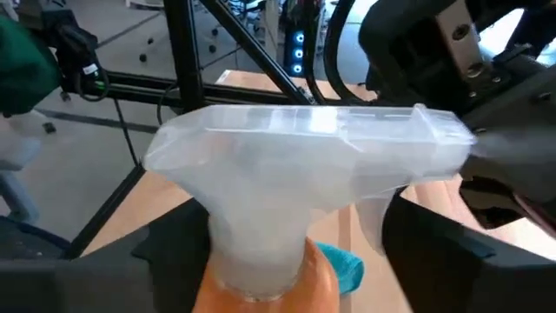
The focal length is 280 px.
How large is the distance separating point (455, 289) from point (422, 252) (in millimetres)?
13

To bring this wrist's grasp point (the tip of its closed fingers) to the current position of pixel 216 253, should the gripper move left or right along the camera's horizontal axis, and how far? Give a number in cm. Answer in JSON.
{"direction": "left", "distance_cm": 3.1}

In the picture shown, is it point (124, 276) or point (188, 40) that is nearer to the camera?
point (124, 276)

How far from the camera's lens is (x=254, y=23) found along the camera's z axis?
270.4 cm

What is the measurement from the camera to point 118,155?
1.53 meters

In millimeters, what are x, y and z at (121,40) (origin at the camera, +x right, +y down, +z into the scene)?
(-1617, -1196, 2870)

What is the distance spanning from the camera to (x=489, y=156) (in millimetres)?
119

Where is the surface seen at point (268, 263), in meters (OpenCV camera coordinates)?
(-0.003, 0.035, 0.093)

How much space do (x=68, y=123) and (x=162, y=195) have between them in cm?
179.5

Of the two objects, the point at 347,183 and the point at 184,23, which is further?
the point at 184,23

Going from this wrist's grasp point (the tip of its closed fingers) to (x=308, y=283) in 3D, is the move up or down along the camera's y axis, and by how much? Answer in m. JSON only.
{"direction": "down", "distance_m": 0.028}

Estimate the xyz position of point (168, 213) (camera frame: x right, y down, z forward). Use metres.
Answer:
(-0.032, 0.017, 0.082)

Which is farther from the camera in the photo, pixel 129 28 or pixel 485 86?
pixel 129 28

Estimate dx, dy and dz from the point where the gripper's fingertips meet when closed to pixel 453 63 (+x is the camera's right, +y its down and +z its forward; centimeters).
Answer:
(6.7, -6.0, 1.4)

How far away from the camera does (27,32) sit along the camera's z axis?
0.47 metres

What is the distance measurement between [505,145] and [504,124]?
11mm

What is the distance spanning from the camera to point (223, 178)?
0.07 meters

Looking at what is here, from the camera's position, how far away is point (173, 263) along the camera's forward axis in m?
0.07

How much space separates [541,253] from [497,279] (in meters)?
0.40

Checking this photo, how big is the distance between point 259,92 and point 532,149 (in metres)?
0.48

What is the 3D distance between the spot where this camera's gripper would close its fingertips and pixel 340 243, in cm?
24.6

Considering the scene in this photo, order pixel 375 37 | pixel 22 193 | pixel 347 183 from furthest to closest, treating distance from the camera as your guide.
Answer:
pixel 22 193
pixel 375 37
pixel 347 183

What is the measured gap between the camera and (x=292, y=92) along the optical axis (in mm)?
476

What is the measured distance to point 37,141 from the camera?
2.040ft

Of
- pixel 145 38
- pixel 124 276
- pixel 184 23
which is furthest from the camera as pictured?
pixel 145 38

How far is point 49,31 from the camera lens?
479 mm

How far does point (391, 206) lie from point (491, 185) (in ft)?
0.28
